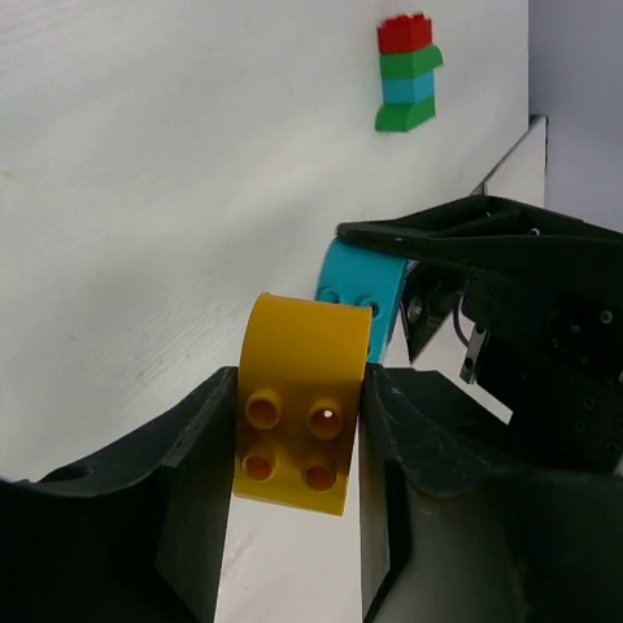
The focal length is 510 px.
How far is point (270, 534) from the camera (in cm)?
48.0
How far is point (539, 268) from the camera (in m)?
0.18
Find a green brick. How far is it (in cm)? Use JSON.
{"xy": [409, 65], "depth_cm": 39.6}
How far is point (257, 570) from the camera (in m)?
0.48
